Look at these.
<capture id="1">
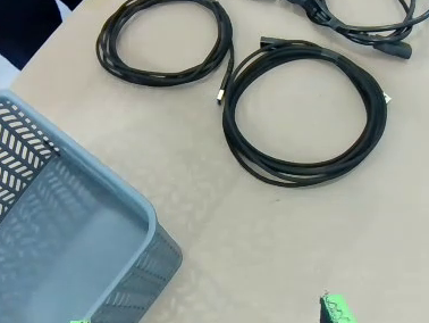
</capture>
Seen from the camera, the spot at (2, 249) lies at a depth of 17.0 inches.
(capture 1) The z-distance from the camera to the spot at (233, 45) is 18.8 inches.
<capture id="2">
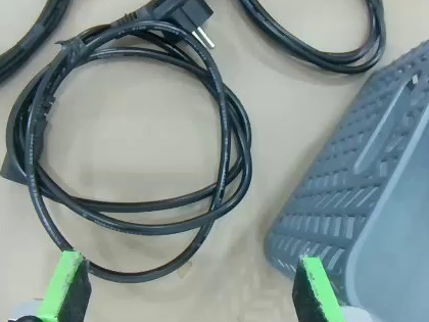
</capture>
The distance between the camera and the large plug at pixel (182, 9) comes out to 9.2 inches.
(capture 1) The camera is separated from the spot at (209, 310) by 14.6 inches.
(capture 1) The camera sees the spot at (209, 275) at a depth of 15.1 inches.
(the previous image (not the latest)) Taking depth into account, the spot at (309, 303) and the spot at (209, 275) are 3.9 inches apart.
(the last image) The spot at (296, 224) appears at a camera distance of 8.8 inches.
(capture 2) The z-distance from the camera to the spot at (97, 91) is 9.8 inches.
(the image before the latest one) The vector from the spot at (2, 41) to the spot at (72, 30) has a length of 16.4 inches.
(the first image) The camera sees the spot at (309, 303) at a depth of 14.1 inches.
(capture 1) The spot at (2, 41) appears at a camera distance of 32.7 inches.
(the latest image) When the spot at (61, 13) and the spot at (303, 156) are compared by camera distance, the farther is the spot at (303, 156).
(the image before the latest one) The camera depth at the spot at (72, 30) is 21.2 inches.
